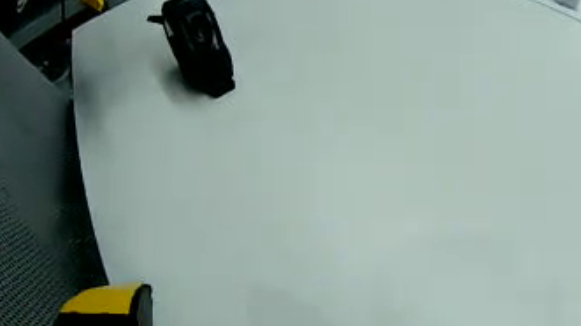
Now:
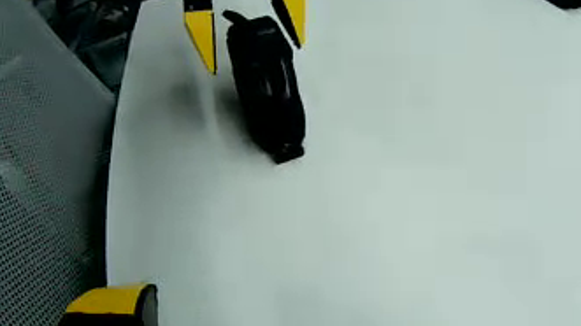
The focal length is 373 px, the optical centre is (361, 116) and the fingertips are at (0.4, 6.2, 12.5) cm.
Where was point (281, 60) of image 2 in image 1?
[207, 15]
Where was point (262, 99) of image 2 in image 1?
[197, 48]
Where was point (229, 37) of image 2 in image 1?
[165, 12]
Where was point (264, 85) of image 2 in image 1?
[197, 34]
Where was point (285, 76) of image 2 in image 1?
[212, 28]
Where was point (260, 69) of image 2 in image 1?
[193, 23]
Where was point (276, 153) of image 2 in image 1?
[211, 90]
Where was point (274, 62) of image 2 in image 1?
[202, 17]
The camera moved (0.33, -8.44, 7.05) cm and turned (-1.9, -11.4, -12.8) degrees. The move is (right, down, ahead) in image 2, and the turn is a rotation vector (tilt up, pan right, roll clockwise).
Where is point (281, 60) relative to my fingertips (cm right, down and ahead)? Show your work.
Same point in image 1: (207, 15)
Lens distortion: too large to triangulate
Depth by eye: about 26.2 cm
Right of the camera: about -5.8 cm
Down from the camera: about -4.1 cm
From the fingertips = (right, down, depth) - fingertips = (-5.8, -4.1, 26.2) - (0.4, 6.2, 12.5) = (-6.2, -10.3, 13.7) cm
Would the fingertips close on that exact spot? no
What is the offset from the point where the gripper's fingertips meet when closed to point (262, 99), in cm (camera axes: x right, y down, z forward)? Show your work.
Same point in image 1: (197, 48)
Lens distortion: too large to triangulate
Depth by eye: about 25.9 cm
Right of the camera: about -7.1 cm
Down from the camera: about -1.3 cm
From the fingertips = (right, down, depth) - fingertips = (-7.1, -1.3, 25.9) - (0.4, 6.2, 12.5) = (-7.5, -7.5, 13.4) cm
Would the fingertips close on that exact spot? no
